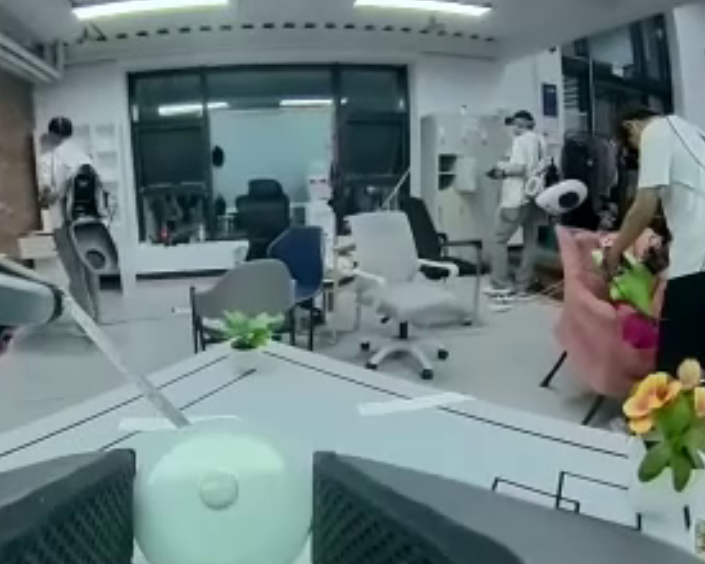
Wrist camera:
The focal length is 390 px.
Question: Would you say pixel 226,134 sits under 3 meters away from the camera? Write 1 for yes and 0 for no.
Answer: 0

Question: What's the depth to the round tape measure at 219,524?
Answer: ~0.09 meters

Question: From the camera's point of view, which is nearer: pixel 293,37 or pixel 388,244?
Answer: pixel 388,244

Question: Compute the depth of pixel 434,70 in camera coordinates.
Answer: ~4.72 meters

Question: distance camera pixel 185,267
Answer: ~4.34 meters

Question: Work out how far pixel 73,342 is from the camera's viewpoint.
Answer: ~2.44 meters

